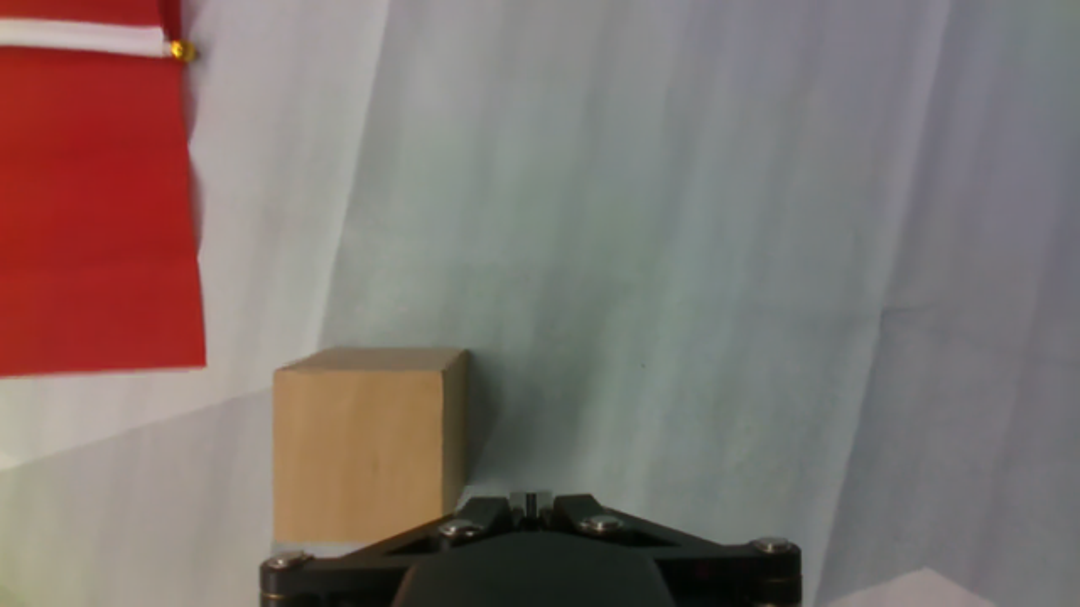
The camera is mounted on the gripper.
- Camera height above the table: 0.315 metres
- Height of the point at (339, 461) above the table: 0.058 metres
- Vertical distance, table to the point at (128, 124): 0.000 metres
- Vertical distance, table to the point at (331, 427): 0.058 metres
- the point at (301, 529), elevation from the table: 0.057 metres
